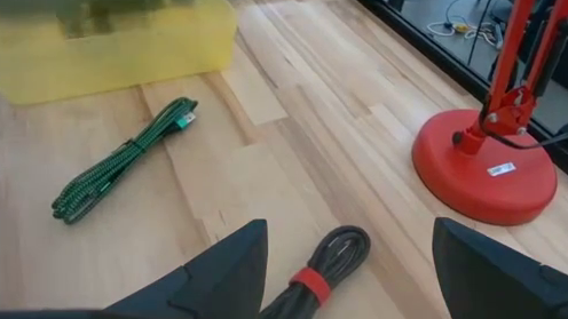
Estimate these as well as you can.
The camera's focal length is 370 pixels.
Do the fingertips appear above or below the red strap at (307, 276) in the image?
above

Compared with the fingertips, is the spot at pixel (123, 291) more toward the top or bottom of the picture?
bottom

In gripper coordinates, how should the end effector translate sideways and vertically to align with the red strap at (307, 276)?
19 millimeters to the left; 107 millimeters down

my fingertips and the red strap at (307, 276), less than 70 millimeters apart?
no

